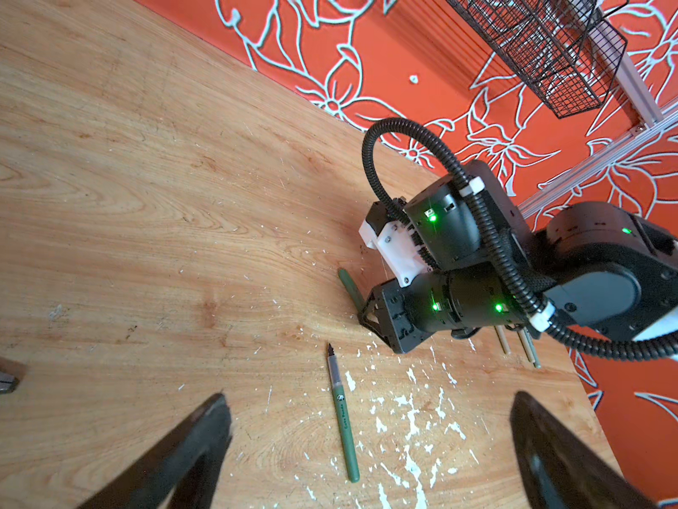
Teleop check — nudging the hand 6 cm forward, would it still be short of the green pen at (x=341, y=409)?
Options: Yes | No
Yes

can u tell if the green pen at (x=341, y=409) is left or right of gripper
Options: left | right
left

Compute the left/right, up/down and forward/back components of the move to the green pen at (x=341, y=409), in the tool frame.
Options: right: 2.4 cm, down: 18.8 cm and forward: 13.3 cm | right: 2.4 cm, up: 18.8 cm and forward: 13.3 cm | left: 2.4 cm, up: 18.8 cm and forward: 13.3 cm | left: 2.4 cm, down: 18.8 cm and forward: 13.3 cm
left: 2.4 cm, down: 18.8 cm and forward: 13.3 cm

